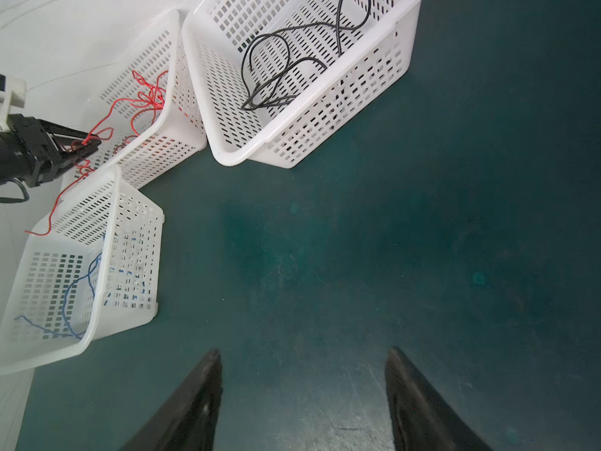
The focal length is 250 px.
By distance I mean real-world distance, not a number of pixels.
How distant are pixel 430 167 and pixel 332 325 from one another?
18.3 centimetres

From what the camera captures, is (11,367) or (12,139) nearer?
(12,139)

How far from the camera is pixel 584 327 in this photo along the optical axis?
175 millimetres

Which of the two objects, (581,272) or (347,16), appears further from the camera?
(347,16)

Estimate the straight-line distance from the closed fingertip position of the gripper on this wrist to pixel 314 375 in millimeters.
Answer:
197

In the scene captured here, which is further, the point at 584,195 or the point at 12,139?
the point at 12,139

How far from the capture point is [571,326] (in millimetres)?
179

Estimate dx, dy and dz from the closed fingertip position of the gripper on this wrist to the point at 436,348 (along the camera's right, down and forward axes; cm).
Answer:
(11.6, 5.1, 12.2)

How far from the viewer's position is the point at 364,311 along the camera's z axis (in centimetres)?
25.6

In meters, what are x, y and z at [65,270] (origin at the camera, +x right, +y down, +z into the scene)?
(-0.511, 0.092, 0.560)

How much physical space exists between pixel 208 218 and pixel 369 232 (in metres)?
0.269

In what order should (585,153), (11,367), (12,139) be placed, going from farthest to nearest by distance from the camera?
1. (11,367)
2. (12,139)
3. (585,153)

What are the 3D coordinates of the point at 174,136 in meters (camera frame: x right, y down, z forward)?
(-0.205, -0.137, 0.412)

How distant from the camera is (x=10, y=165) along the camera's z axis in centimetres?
33.9

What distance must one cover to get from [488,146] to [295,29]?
0.347m

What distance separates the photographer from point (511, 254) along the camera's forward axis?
206mm

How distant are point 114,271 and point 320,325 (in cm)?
29.6

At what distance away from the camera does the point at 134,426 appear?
38.9 cm

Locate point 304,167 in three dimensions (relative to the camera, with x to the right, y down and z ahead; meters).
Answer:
(0.006, -0.074, 0.341)

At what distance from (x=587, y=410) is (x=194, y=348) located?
394 mm

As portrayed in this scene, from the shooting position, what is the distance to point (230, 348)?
331 millimetres

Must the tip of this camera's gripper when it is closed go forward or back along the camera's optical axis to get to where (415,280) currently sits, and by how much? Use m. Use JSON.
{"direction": "forward", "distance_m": 0.142}

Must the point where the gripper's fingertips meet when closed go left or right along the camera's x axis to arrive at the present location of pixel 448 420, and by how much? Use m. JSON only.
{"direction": "right", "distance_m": 0.039}

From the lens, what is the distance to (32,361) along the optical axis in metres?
0.371

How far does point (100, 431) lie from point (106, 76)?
645 mm

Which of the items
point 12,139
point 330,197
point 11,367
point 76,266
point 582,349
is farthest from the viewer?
point 76,266

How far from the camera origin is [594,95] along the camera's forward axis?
20.1cm
